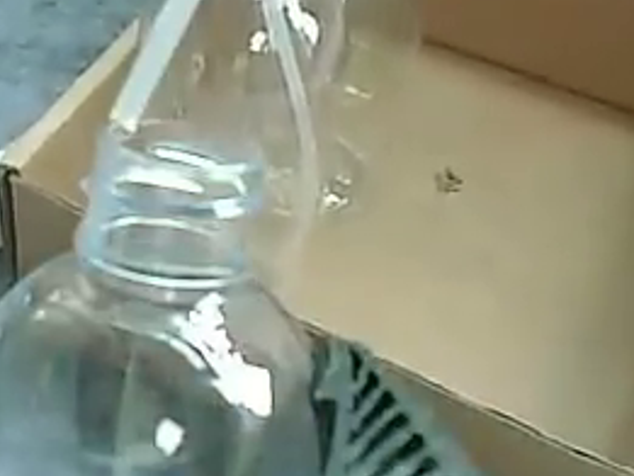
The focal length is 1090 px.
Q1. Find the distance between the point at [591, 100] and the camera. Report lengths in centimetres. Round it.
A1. 34

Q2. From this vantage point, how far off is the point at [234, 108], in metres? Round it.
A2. 0.21

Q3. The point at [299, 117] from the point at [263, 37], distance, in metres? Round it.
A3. 0.02

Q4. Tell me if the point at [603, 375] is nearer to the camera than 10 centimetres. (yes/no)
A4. no

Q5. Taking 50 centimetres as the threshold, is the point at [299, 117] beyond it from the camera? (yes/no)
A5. no

